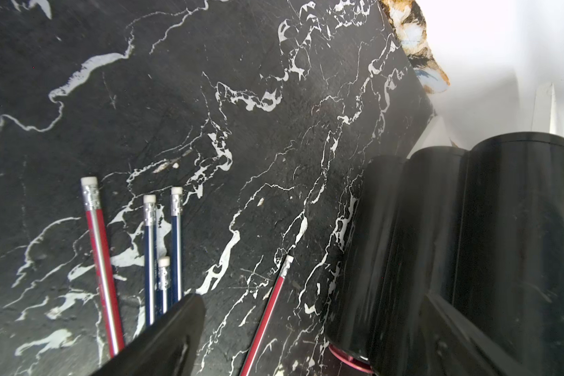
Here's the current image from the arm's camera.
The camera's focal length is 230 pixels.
Q1. Tell me the distance from the camera to the white eraser @ <87, 180>.
A: 33.1 centimeters
B: 21.5 centimeters
C: 9.0 centimeters
D: 13.9 centimeters
A1. D

Q2. how far is the white eraser @ <87, 180> off the gripper centerline, left or right?
A: 13.7 centimeters to the left
B: 13.7 centimeters to the right
A2. A

Q3. vertical offset, wrist-cam image, gripper line to the white eraser @ <87, 180>
A: 2.4 centimeters up
B: 2.4 centimeters down
A3. A

